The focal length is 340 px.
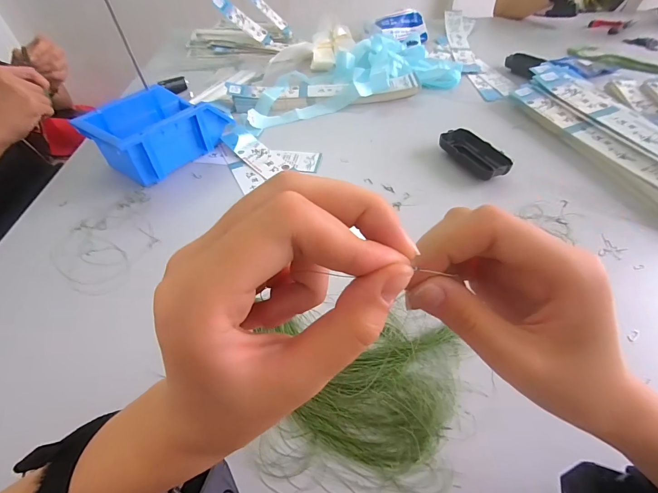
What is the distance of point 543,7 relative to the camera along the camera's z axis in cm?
88.9

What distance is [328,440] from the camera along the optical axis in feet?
0.885

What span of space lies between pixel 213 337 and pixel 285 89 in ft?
2.130

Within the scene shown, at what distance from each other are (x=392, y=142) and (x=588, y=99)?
0.340 meters

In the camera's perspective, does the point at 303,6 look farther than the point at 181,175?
Yes

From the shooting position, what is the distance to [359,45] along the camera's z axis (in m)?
0.763

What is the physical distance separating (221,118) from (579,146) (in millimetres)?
550

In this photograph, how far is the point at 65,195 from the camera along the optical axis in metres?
0.494

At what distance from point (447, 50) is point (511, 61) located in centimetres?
15.2

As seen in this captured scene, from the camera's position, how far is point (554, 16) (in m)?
0.897

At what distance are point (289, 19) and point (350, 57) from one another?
1.186 metres

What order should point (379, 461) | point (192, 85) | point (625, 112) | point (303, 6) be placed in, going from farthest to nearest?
1. point (303, 6)
2. point (192, 85)
3. point (625, 112)
4. point (379, 461)

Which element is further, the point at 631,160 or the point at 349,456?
the point at 631,160

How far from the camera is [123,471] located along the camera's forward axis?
145 mm

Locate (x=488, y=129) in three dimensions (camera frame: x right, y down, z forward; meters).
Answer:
(0.276, -0.204, 0.590)

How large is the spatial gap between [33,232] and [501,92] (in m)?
0.806

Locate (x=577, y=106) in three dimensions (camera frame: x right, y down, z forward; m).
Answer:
(0.408, -0.231, 0.558)

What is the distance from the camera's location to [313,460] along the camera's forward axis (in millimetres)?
262

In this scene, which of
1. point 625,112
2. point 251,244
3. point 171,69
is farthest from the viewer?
point 171,69

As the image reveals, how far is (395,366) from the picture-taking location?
0.304 metres

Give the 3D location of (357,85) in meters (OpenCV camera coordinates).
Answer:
(0.051, -0.294, 0.619)

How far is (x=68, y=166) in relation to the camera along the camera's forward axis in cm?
52.5

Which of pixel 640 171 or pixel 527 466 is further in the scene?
pixel 640 171
